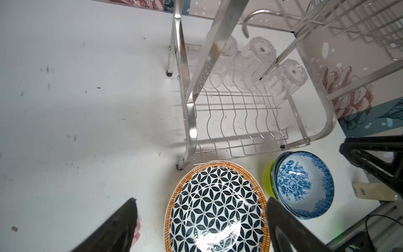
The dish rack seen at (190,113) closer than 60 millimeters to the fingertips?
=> No.
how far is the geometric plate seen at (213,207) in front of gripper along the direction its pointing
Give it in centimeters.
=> About 12.1 centimeters along the axis.
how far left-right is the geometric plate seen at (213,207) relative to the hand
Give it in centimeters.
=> From here, 2.9 centimeters to the right.
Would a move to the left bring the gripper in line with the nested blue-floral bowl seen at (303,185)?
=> No.
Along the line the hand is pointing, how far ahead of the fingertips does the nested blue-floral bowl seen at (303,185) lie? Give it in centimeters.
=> 16.5 centimeters along the approach axis.
